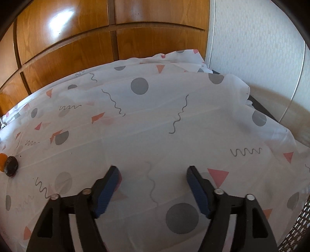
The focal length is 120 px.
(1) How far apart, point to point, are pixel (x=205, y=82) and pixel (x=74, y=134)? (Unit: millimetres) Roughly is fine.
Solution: 229 mm
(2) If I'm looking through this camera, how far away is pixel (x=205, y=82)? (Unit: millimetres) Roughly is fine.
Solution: 173 mm
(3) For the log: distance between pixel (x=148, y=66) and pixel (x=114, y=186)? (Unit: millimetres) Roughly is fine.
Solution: 278 mm
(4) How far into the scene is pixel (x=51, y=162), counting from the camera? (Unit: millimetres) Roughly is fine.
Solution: 123 mm
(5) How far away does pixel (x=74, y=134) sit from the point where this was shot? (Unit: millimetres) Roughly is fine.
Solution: 157 mm
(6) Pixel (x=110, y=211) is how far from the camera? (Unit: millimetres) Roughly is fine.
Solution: 91 mm
